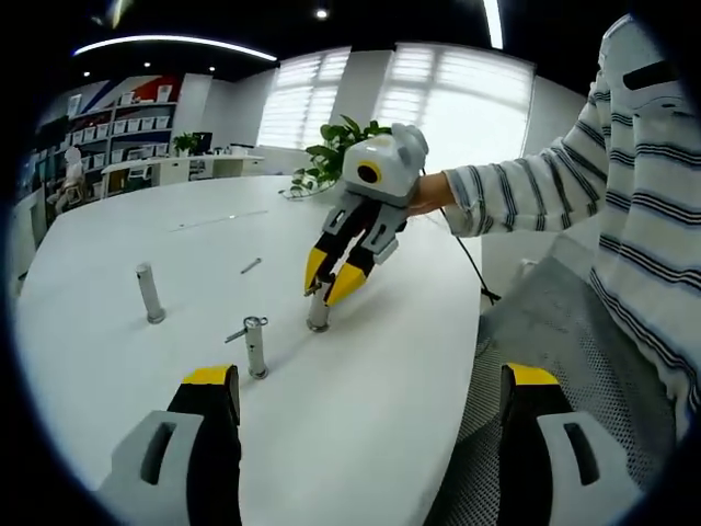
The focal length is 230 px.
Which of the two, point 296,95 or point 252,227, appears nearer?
point 252,227

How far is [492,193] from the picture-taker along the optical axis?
0.873ft

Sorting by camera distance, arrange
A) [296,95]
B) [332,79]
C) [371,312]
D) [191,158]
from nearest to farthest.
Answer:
[371,312]
[191,158]
[332,79]
[296,95]

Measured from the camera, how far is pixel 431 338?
11.23 inches

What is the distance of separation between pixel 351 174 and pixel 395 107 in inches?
105.70

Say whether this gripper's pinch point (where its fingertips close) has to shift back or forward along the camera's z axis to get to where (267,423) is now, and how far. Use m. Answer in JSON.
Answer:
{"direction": "forward", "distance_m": 0.023}

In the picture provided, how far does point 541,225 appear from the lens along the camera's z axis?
262mm

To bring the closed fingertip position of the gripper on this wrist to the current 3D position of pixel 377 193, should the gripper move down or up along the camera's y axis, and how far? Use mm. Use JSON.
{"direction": "up", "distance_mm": 139}

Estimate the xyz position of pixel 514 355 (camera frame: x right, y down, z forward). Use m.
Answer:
(0.199, 0.118, 0.250)

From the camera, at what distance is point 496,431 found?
0.546 ft

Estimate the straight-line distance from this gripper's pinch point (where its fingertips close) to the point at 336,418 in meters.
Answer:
0.085

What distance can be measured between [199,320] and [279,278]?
0.456 feet

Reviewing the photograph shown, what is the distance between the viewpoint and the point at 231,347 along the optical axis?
0.631 feet

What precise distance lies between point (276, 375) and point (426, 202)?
0.254m

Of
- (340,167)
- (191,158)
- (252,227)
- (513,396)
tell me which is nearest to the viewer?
(513,396)

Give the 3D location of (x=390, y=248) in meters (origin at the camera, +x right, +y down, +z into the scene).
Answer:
(0.025, -0.020, 0.239)

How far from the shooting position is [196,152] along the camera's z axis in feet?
7.659

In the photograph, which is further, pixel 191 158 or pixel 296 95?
pixel 296 95

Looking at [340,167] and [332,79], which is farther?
[332,79]

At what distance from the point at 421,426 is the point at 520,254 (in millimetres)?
2446

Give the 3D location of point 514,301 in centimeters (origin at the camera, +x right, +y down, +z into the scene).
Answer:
(23.3, 5.4, 31.0)

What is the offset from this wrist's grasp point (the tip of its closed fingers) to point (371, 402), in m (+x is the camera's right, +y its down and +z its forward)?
(0.002, 0.062, 0.068)

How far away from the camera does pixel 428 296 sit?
38.5 centimetres

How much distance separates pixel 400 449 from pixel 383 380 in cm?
7.6

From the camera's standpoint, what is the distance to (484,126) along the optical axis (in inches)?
73.18

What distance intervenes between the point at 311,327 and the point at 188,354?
0.140 meters

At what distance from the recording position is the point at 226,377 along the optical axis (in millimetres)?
80
